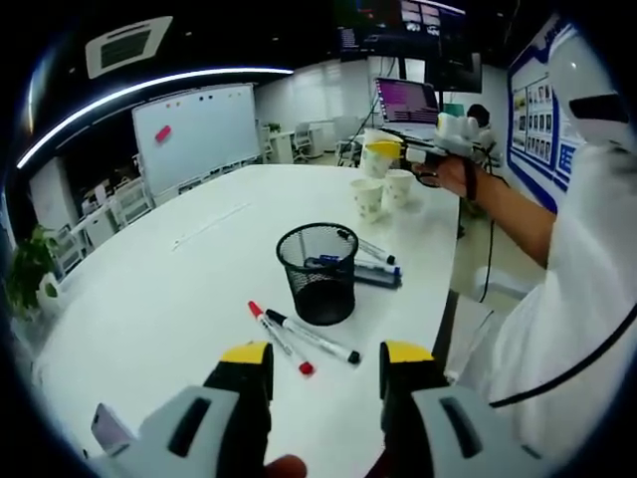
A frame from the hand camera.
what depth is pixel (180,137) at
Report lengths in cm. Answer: 95.7
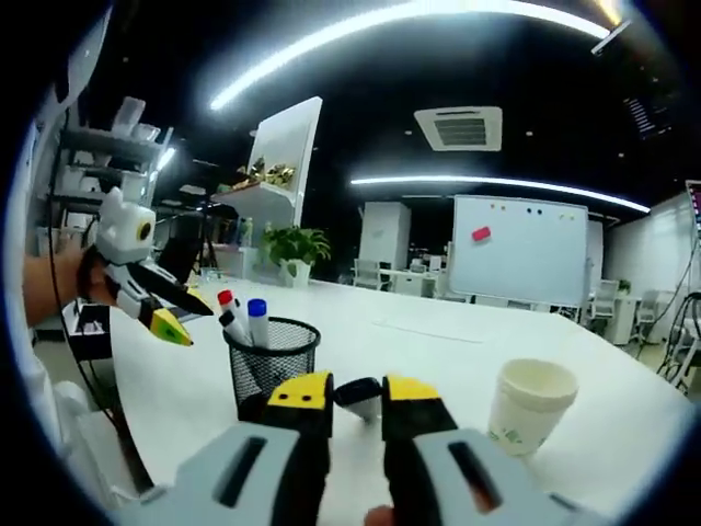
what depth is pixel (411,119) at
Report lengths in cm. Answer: 244.7
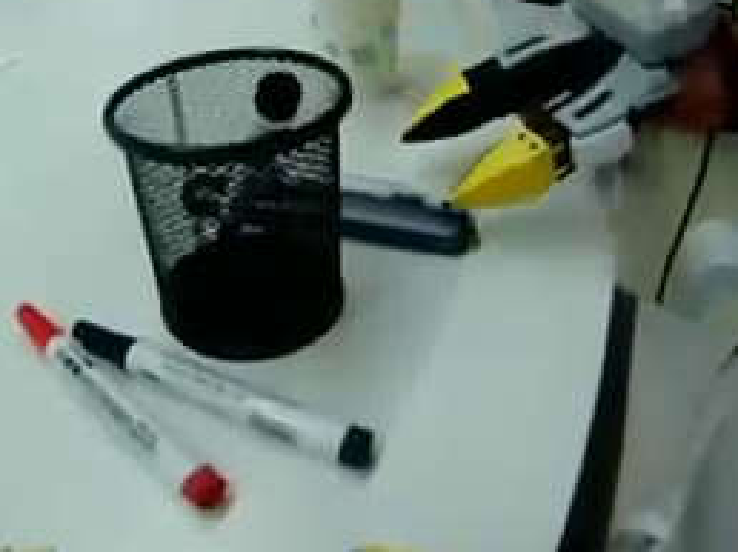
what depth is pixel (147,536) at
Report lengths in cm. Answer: 17.6
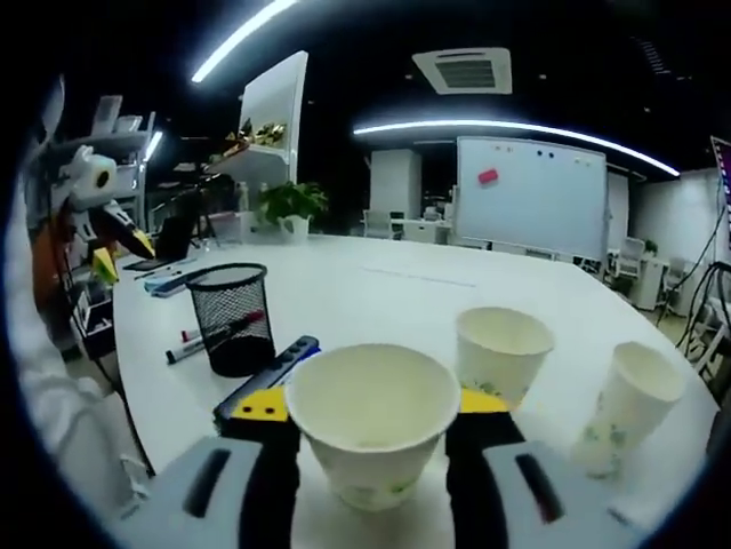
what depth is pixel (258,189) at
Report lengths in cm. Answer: 145.9
